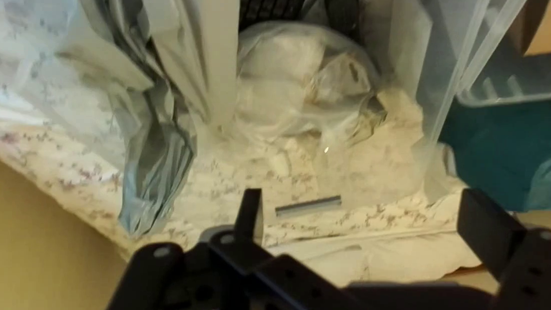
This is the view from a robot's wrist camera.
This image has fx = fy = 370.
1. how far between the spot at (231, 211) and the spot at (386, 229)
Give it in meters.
I'd say 0.571 m.
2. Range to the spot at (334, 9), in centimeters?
Looks like 44.2 cm.
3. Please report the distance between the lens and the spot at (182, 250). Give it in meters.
Depth: 0.111 m.
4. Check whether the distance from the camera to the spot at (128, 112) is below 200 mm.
No.
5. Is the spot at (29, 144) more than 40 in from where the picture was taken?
No.
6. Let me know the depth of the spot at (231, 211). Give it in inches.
Somewhere near 37.8 in.
